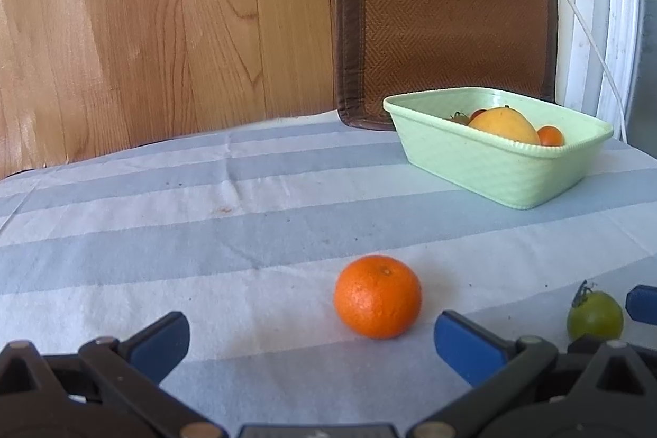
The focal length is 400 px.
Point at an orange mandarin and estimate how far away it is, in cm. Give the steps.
Pixel: (377, 297)
Opposite edges: (332, 297), (422, 297)
Apparent span = 422 - 332 = 90 px
Real span ≈ 3.8 cm
Distance from the camera = focal length × real span / apparent span = 400 × 3.8 / 90 = 16.9 cm
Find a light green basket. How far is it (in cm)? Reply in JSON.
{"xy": [493, 167], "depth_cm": 25.0}
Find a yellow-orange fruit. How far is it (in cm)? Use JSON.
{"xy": [504, 126], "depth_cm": 25.0}
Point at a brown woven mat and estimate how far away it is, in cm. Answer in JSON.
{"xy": [445, 3], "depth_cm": 44.8}
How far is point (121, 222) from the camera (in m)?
0.264
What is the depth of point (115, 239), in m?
0.244
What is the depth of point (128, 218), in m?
0.270
